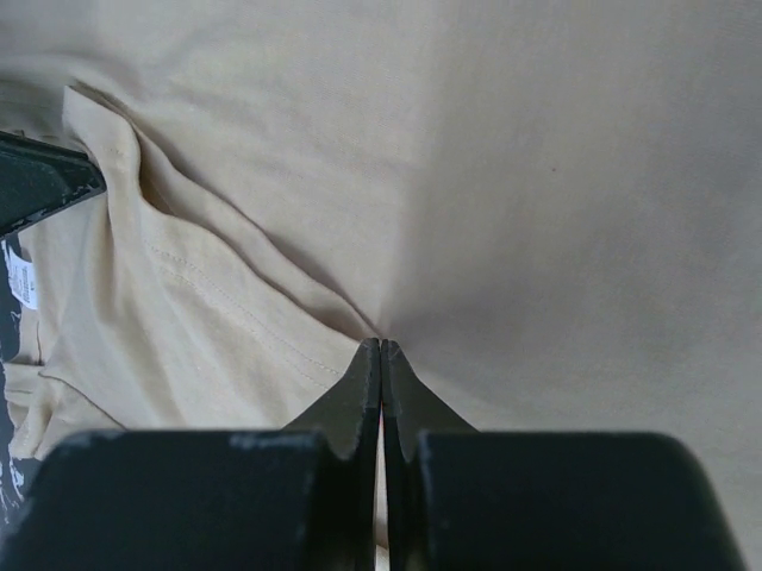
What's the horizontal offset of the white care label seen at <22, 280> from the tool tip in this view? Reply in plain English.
Relative to the jaws, the side-to-side position of the white care label seen at <22, 280> is 212 mm left.
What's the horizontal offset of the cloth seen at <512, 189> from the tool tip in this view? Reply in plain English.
Relative to the jaws, the side-to-side position of the cloth seen at <512, 189> is 35 mm right.
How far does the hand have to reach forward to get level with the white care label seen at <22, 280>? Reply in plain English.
Along the gripper's pointing direction, the white care label seen at <22, 280> lies ahead of the fingertips by 99 mm.
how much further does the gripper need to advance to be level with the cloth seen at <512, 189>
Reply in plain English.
For the fingertips to be even with the cloth seen at <512, 189>, the arm must advance 18 mm.
